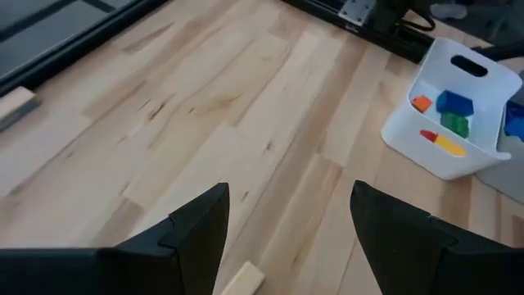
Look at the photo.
How far away is the tan block at pixel <244, 281> from the hand's fingertips? Roughly is fine.
Answer:
I estimate 203 mm.
